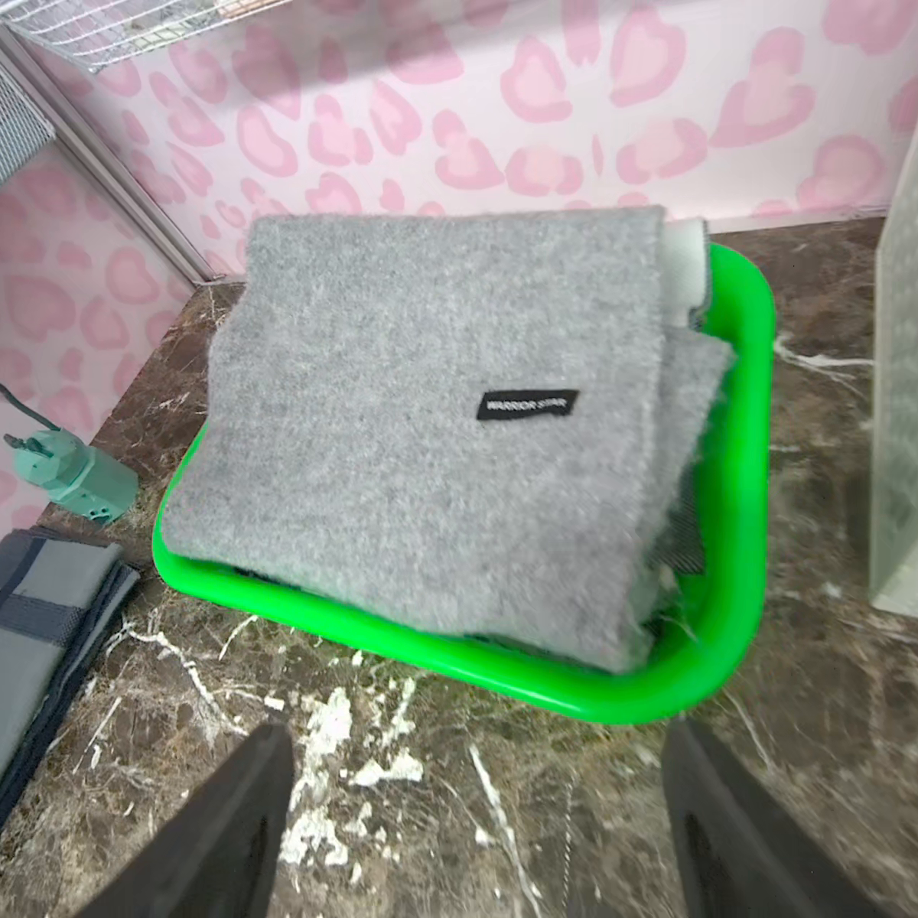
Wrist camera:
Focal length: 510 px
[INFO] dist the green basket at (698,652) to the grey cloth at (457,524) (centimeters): 11
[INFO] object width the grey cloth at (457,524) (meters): 0.22
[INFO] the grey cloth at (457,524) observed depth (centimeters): 24
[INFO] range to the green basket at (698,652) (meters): 0.21
